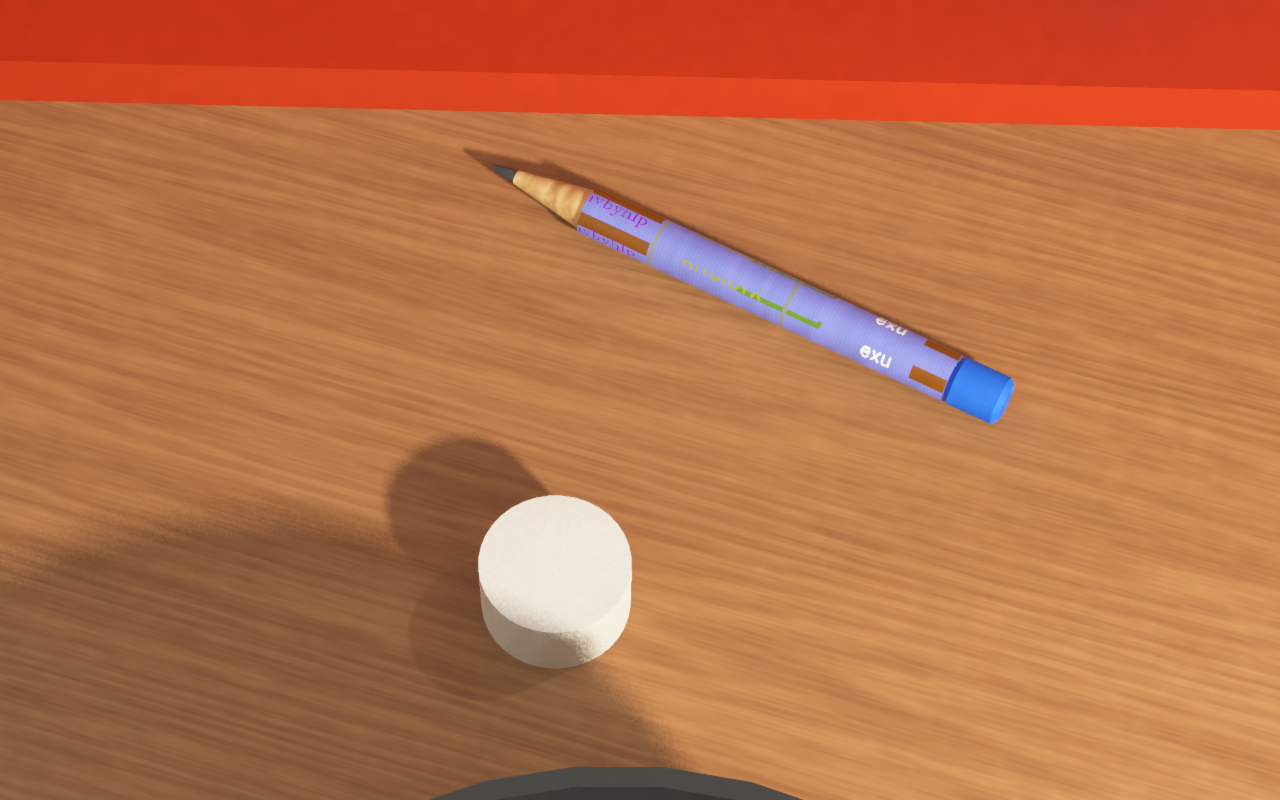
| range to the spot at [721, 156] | 18.8 inches |
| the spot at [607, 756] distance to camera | 16.4 inches |
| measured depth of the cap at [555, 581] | 16.4 inches |
